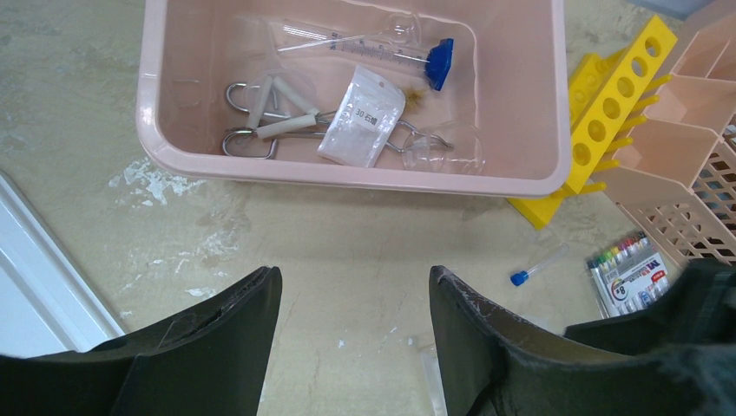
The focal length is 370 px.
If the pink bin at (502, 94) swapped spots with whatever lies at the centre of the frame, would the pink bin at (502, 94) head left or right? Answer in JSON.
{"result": "left"}
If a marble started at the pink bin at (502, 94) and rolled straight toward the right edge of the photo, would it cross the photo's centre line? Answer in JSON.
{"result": "no"}
